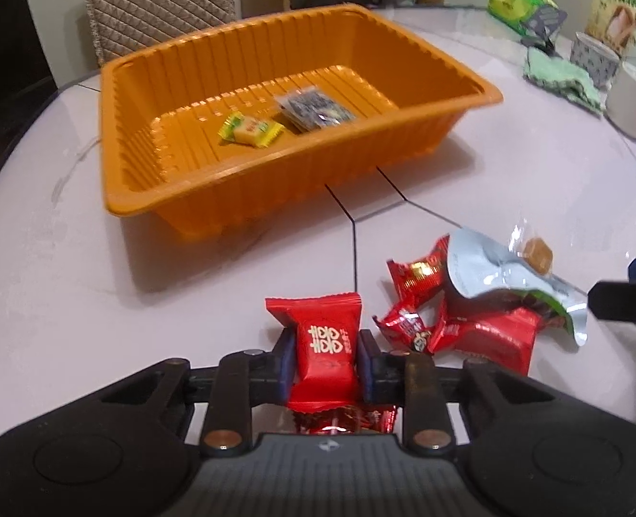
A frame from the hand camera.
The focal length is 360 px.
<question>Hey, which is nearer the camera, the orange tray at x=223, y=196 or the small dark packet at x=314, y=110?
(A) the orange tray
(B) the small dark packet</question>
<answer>A</answer>
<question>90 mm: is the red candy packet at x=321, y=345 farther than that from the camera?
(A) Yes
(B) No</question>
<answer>A</answer>
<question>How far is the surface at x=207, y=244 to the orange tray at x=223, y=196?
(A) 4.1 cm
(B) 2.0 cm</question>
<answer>A</answer>
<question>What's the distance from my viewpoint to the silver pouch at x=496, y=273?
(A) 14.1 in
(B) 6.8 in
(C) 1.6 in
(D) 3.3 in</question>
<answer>B</answer>
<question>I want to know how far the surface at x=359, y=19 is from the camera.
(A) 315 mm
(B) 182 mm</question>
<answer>A</answer>
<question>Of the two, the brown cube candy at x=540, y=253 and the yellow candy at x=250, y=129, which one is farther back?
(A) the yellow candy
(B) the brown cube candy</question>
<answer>A</answer>
